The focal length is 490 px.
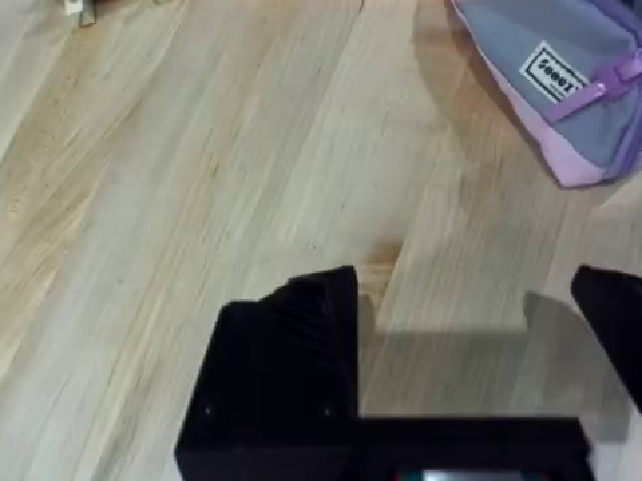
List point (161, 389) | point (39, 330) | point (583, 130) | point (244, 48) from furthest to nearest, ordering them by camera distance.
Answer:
point (244, 48) > point (39, 330) > point (161, 389) > point (583, 130)

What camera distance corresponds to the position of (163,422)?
1.045 feet

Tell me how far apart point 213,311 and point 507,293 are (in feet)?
0.63

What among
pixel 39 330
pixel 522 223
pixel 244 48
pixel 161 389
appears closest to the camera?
pixel 522 223

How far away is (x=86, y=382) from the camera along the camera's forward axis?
1.104ft

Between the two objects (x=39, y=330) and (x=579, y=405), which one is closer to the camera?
(x=579, y=405)

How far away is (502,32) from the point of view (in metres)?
0.28

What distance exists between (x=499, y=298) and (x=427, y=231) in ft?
0.20

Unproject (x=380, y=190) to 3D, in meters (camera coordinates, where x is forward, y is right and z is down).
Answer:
(0.329, 0.041, -0.034)

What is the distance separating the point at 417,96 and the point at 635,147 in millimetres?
143

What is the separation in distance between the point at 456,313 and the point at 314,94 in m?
0.19

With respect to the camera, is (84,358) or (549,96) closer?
(549,96)

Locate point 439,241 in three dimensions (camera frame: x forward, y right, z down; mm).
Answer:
(312, 77, 0)

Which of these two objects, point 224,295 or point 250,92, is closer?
point 224,295

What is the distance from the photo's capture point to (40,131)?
0.40 meters

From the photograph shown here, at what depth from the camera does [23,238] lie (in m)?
0.38

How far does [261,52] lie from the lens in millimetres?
377

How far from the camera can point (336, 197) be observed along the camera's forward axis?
33.5 centimetres

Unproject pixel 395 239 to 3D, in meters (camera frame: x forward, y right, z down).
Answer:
(0.319, 0.049, 0.000)

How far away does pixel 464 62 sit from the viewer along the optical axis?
1.120 ft

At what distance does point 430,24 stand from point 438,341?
0.750ft

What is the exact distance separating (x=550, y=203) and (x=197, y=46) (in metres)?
0.29

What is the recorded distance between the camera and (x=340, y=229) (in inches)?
12.92
